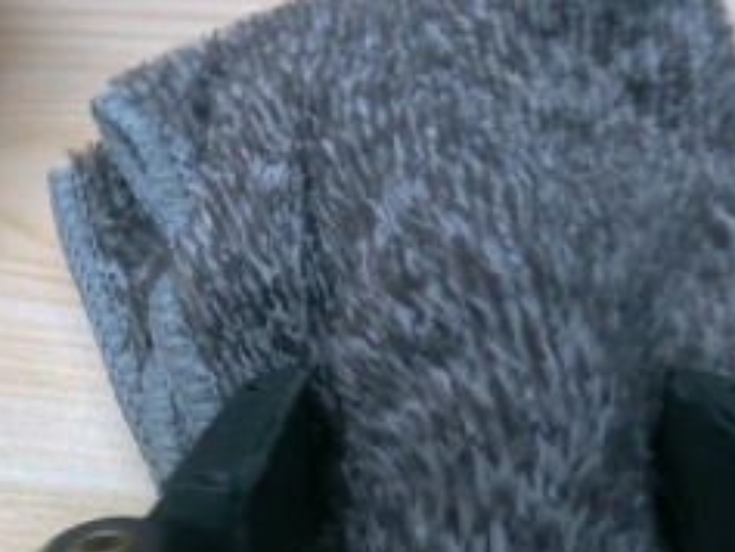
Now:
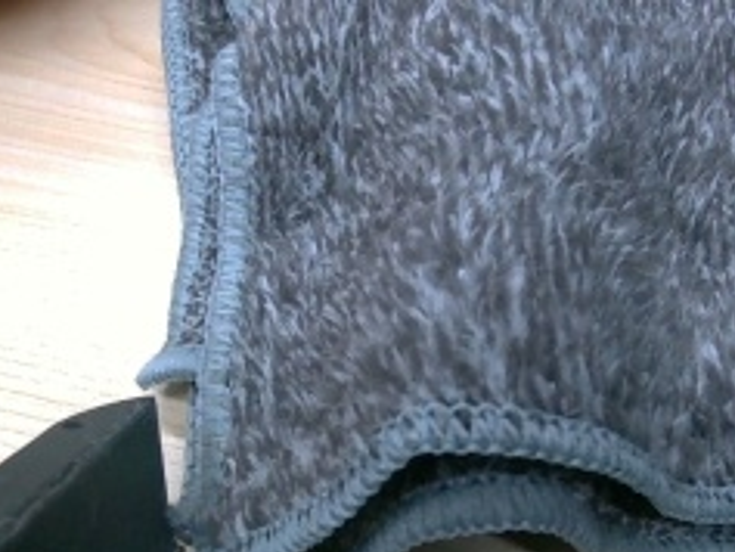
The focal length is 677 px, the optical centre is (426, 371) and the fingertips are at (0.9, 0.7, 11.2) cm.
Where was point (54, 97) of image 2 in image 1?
out of view
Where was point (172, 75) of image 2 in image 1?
[91, 301]
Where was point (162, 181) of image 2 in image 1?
[90, 412]
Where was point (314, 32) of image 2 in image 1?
[262, 264]
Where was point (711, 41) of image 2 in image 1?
[685, 199]
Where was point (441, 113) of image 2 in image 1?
[413, 399]
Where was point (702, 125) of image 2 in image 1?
[673, 313]
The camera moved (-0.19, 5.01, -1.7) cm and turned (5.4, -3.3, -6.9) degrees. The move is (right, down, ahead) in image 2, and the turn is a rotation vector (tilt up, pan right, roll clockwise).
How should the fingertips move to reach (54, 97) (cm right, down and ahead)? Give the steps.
Same point in image 1: out of view, so can't triangulate
Depth: about 16.0 cm
Right of the camera: about -8.9 cm
Down from the camera: about -6.6 cm
Offset = (right, down, depth) - fingertips = (-8.9, -6.6, 16.0) - (0.9, 0.7, 11.2) = (-9.8, -7.3, 4.8) cm
Between the fingers? no
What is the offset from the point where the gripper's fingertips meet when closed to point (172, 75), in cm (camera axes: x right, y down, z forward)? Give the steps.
Same point in image 1: (91, 301)
Lens distortion: small
Without the rotation = (91, 301) rotated by (-5.4, 3.3, 6.9) degrees = (147, 330)
Shift in y = 330 - 75 = 255 px
Pixels from centre = 330 - 371 = -41 px
Depth = (focal length * move down - pixels from centre * move ahead) / shift = (677 * 5.01 - (-41) * (-1.7)) / 255 = (3391.77 - 69.7) / 255 = 3322.07 / 255 = 13.0 cm
Right of the camera = (x - centre x) * depth / focal length = (172 - 426) * 13.0 / 677 = -4.9 cm
Down from the camera = (y - centre y) * depth / focal length = (75 - 371) * 13.0 / 677 = -5.7 cm
Offset = (right, down, depth) - fingertips = (-4.9, -5.7, 13.0) - (0.9, 0.7, 11.2) = (-5.8, -6.4, 1.8) cm
Between the fingers? no
